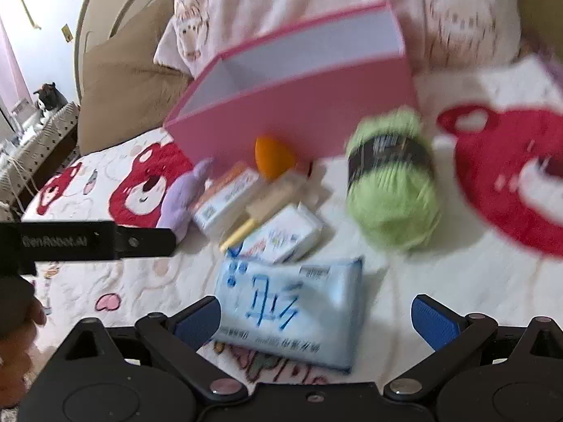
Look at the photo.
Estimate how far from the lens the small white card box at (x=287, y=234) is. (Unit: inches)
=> 10.4
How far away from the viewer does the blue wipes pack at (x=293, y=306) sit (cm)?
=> 21.1
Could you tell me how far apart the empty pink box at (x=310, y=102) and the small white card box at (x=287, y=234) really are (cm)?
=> 12.5
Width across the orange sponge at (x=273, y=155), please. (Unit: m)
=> 0.036
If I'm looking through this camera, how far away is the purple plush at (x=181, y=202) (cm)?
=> 32.6
